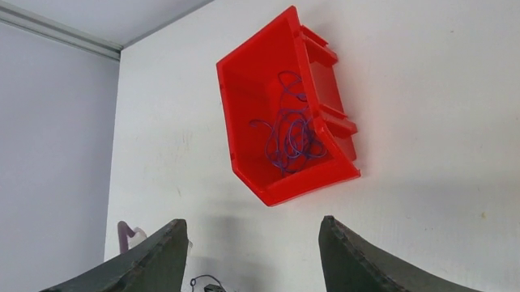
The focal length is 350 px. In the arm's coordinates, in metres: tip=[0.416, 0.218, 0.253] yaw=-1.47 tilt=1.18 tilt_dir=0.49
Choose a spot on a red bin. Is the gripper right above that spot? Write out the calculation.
Red bin: at (285, 52)
Going straight down, the gripper lands at: (430, 228)
Gap right in the picture ≈ -0.133 m
Gap up in the picture ≈ 0.205 m
Picture right, in the arm's axes = (cos(yaw), sin(yaw)) = (cos(-1.47), sin(-1.47)) = (0.101, -0.995)
Picture up, in the arm's axes = (-sin(yaw), cos(yaw)) = (0.995, 0.101)
Move = gap right × picture right + gap up × picture up = -0.133 × (0.101, -0.995) + 0.205 × (0.995, 0.101) = (0.191, 0.153) m
Target = tip + move = (0.416, 0.218) + (0.191, 0.153) = (0.607, 0.371) m
Length of the move = √(0.191² + 0.153²) = 0.245 m
Lined up (within 0.02 m)? 0.245 ≥ 0.02, so no
